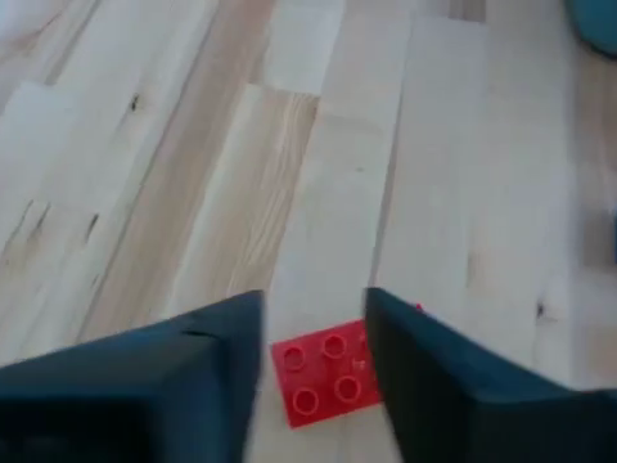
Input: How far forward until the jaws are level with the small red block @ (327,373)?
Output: 3.3 cm
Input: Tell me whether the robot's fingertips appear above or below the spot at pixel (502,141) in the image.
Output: below
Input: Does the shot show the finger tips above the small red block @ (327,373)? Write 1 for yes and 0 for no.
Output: 1
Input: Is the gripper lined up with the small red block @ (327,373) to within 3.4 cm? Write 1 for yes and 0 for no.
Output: 0
